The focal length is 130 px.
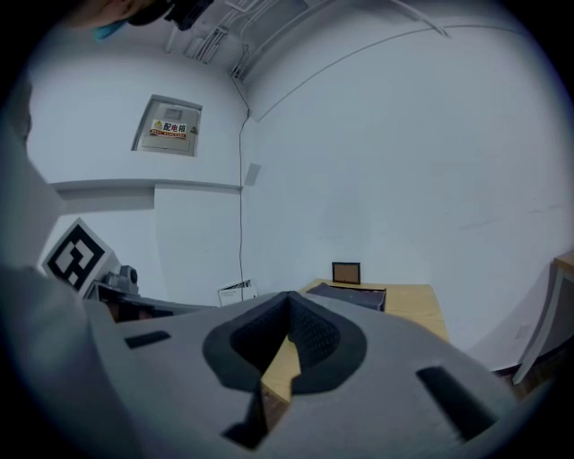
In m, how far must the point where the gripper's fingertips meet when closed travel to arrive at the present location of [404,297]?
0.579

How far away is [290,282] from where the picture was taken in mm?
924

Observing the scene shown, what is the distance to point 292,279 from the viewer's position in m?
0.908

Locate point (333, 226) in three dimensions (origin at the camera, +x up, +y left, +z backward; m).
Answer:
(0.001, -0.241, -0.698)

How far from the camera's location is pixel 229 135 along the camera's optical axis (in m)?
1.004

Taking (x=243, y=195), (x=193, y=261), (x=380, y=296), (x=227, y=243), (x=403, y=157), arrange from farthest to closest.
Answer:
(x=243, y=195) > (x=227, y=243) > (x=193, y=261) > (x=403, y=157) > (x=380, y=296)

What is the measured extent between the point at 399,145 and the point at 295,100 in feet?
2.616

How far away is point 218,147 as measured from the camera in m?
0.934

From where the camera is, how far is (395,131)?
0.440 metres

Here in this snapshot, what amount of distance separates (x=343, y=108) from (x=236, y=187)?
942 mm

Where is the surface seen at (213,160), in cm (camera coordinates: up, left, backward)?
(50.2, 57.2, -90.1)

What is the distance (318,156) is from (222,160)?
0.747 meters

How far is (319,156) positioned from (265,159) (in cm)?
49.3

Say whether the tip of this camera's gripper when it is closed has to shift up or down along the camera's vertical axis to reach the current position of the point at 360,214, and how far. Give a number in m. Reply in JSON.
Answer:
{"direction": "up", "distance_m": 0.109}

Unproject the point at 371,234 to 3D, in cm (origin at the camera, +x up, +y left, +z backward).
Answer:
(-3.7, -38.8, -56.9)

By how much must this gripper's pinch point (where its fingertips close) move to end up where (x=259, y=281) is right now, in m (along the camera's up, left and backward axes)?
(-0.416, 0.236, -0.997)

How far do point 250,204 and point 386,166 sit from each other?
1018 mm

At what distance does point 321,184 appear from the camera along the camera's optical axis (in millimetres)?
725

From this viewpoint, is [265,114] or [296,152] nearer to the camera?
[296,152]

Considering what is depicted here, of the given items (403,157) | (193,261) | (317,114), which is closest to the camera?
(403,157)

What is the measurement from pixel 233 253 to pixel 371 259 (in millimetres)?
936

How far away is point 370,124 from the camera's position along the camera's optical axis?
1.665 feet

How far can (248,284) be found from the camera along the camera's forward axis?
1.067 metres

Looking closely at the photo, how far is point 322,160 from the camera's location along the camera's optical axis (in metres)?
0.708

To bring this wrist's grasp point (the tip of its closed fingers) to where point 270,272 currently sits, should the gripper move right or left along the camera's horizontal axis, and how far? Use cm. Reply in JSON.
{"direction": "left", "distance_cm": 13.5}

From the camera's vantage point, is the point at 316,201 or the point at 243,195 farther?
the point at 243,195
